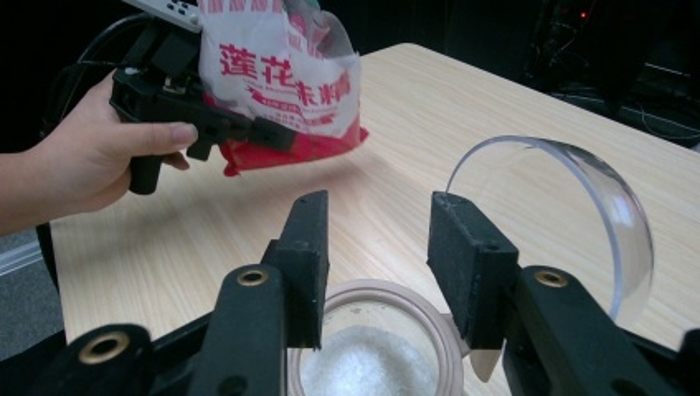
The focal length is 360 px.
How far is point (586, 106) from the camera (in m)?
1.618
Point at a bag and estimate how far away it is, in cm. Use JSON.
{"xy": [278, 56], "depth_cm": 25.0}
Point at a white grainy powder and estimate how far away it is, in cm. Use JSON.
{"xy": [368, 363], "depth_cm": 17.4}
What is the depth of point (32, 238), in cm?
120.4
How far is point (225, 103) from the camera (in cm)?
27.1
